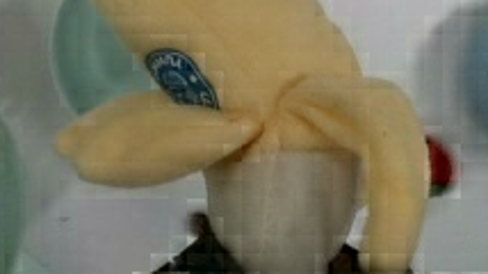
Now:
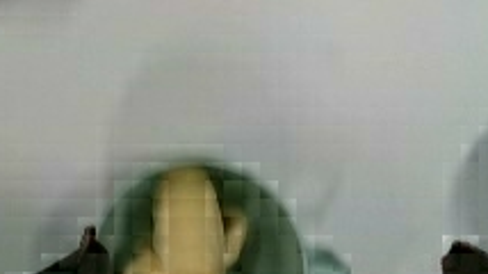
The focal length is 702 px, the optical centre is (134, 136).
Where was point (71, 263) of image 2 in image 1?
on the gripper
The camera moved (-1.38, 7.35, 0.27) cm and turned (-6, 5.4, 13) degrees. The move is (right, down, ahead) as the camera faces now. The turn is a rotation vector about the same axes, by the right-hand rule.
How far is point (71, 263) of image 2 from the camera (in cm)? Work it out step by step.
Same point in image 1: it moves with the camera, so can't triangulate
Estimated depth ≈ 14.0 cm
